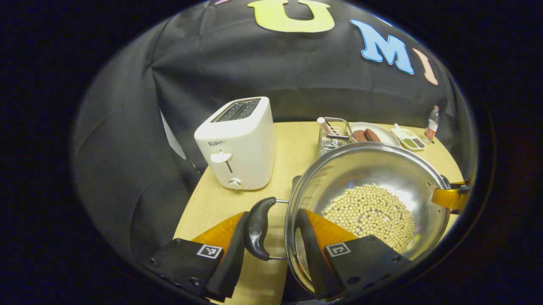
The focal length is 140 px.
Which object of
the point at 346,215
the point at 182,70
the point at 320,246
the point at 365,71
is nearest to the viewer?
the point at 320,246

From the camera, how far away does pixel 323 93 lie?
0.38 metres

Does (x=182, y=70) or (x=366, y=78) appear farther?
(x=182, y=70)

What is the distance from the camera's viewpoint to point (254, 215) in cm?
12.0

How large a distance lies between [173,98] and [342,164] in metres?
0.71

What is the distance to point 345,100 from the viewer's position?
1.224ft

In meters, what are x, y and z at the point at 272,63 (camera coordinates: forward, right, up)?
(0.362, 0.002, 0.344)

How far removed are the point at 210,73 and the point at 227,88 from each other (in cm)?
10.9

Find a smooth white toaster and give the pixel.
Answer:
(237,141)

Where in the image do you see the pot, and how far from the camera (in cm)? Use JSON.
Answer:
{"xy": [369, 178], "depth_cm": 20.3}

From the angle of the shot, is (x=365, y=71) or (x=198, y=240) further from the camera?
(x=365, y=71)

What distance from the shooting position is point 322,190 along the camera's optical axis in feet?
0.64

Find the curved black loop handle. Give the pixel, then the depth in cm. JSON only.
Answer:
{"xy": [258, 228], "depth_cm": 10.6}

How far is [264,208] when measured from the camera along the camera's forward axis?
0.13 metres

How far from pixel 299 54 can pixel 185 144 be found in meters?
0.67

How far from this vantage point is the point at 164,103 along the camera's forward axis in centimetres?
47.5

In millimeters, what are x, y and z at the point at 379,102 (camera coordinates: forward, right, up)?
(340, 390, 210)

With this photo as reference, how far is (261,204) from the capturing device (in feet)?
0.45

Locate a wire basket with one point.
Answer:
(334, 135)

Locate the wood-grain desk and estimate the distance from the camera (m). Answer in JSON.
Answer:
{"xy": [292, 140], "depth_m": 0.399}

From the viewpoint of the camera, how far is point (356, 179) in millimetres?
206

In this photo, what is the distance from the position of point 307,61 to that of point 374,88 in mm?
249
